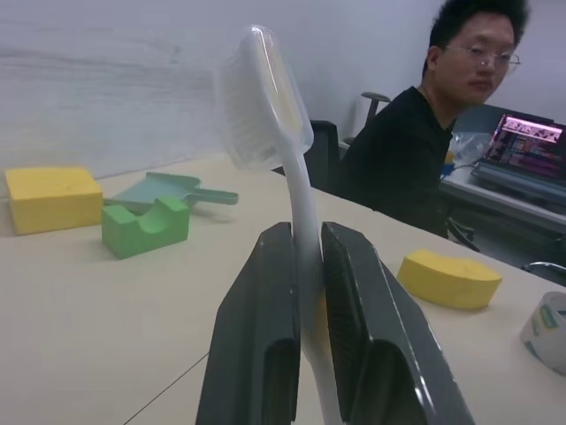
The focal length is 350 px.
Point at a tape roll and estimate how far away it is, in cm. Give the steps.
Pixel: (550, 328)
Edge pixels: (543, 296), (543, 363)
Apparent span = 363 - 296 = 67 px
Physical span ≈ 7.3 cm
Distance from the camera = focal length × physical span / apparent span = 350 × 7.3 / 67 = 38.1 cm
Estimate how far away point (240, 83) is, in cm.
12.5
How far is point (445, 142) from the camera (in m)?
0.896
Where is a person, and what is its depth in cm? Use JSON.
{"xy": [416, 151], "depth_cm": 86.3}
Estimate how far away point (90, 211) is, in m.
0.452
